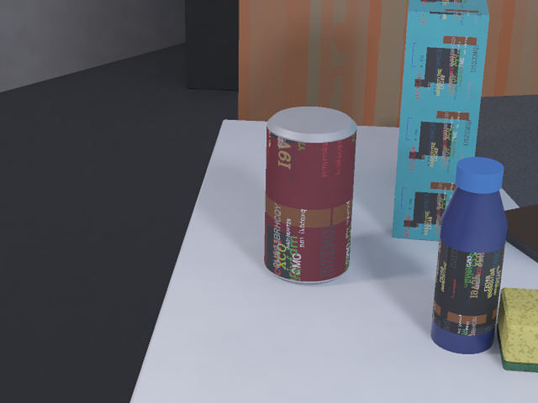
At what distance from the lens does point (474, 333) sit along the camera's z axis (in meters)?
0.745

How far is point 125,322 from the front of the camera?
2181 mm

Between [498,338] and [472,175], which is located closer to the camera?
[472,175]

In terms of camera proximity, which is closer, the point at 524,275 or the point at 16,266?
the point at 524,275

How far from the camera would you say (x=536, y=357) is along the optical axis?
72.7 cm

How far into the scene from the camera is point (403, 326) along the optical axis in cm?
78.4

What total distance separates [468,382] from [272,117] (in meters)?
0.238

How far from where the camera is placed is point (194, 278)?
2.762ft

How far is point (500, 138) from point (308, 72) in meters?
0.351

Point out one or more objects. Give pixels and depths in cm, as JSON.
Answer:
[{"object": "can", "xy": [308, 194], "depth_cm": 80.0}]

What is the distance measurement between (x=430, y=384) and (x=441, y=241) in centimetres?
9.5

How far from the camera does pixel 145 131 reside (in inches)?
123.37

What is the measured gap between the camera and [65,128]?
10.301ft

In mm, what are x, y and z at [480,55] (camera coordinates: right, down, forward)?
(160, -110, 838)

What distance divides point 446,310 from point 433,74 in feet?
0.657

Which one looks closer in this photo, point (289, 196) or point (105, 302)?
point (289, 196)

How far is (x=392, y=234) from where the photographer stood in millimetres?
909

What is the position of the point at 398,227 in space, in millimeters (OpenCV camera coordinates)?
(105, 21, 906)
